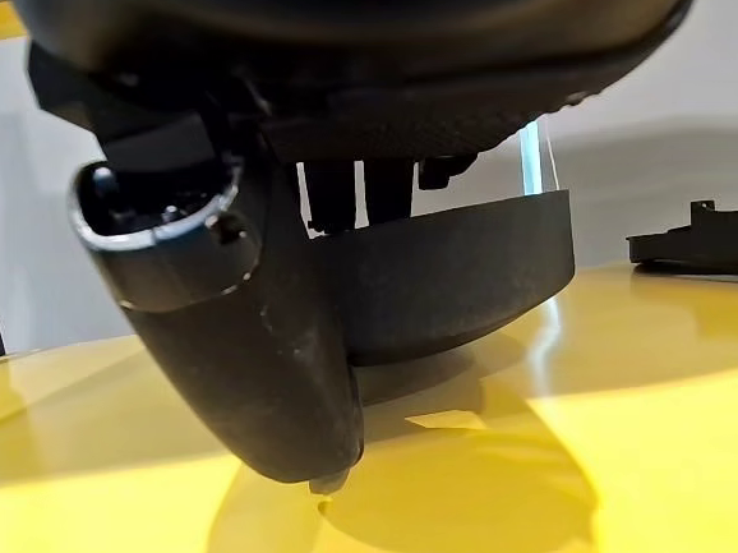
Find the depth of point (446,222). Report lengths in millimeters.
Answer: 96
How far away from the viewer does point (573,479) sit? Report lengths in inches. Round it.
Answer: 4
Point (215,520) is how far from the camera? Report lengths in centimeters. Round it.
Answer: 10
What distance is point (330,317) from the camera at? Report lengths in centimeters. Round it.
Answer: 7
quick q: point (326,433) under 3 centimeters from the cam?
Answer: nope
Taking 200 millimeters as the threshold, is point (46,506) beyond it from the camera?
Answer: nope
